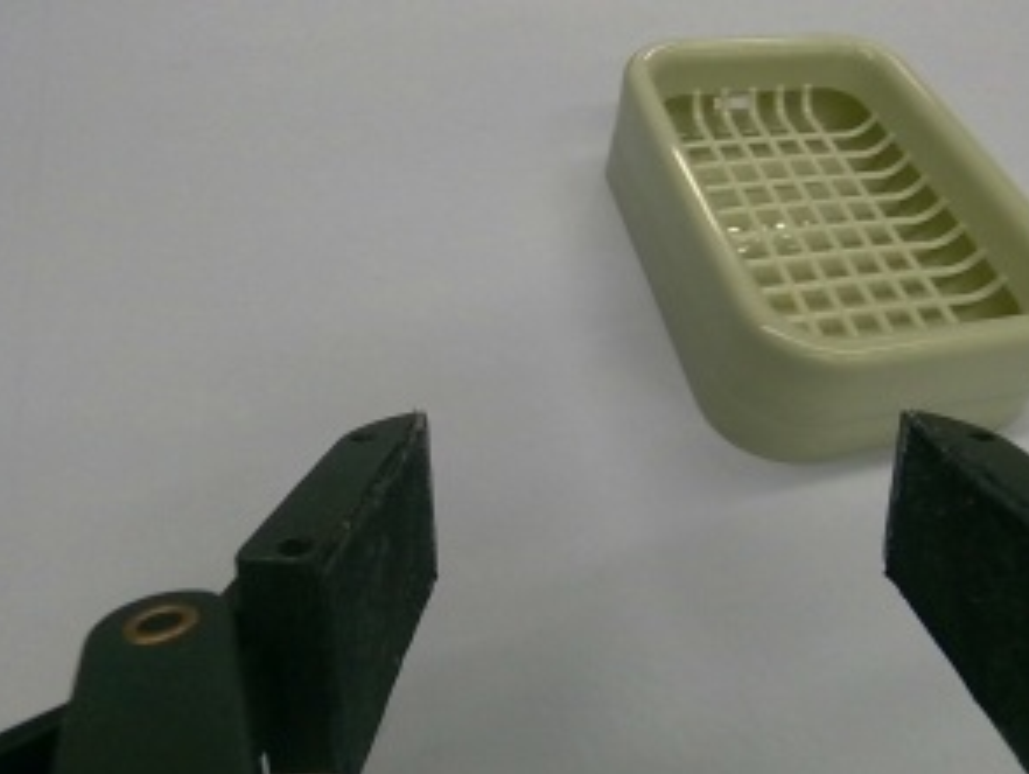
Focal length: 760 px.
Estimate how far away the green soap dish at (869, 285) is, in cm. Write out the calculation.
Physical size ≈ 9.1 cm
Opposite edges: (661, 303), (995, 167)
Size in the image = √((995 − 661)² + (303 − 167)²) = 361 px
Distance = focal length × physical size ÷ size in the image = 760 × 9.1 ÷ 361 = 19.2 cm
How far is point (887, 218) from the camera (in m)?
0.199
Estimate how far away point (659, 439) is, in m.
0.173
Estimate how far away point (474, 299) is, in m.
0.194
